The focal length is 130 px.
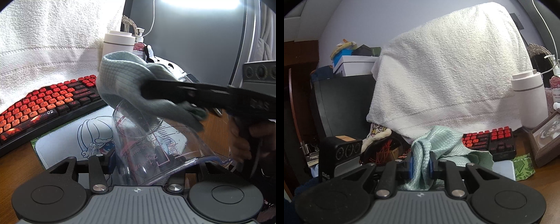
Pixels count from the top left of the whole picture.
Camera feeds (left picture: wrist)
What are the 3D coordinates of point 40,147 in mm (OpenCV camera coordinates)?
(-143, 45, 140)

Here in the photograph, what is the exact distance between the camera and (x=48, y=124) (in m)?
0.164

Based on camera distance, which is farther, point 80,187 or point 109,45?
point 109,45

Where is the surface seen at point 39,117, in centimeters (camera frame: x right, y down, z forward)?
(-15.8, 0.3, 15.8)

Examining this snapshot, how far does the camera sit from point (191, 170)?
81 mm

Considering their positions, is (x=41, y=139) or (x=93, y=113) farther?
(x=93, y=113)

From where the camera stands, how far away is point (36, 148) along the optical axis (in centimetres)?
13.6

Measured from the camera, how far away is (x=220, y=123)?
302 millimetres

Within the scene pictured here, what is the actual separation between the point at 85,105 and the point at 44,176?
179mm

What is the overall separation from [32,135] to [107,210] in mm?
178

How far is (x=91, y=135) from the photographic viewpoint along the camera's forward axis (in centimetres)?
18.1

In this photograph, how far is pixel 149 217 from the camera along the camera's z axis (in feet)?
0.138

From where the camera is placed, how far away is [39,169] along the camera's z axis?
0.379 ft

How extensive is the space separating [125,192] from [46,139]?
0.539 feet

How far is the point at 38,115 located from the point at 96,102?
0.114m

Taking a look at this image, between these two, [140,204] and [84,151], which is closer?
[140,204]

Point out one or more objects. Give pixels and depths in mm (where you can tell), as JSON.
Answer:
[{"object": "keyboard", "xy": [43, 103]}, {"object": "pale green cloth", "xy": [131, 82]}, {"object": "white towel", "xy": [43, 43]}, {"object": "wooden desk", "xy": [15, 155]}, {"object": "pump bottle", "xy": [140, 46]}, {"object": "white desk mat", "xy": [69, 138], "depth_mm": 169}]
